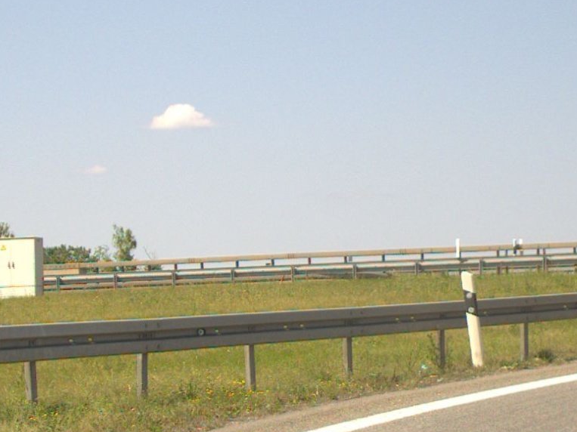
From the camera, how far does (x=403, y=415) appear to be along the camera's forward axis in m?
22.0

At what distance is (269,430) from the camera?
20265 millimetres

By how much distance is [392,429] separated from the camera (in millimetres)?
20637

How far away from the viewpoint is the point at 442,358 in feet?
103

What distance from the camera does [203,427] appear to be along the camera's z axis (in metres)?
20.6

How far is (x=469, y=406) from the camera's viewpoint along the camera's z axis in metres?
23.0

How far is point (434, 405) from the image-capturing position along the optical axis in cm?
2332

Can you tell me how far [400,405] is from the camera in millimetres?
23020

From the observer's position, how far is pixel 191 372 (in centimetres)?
2868
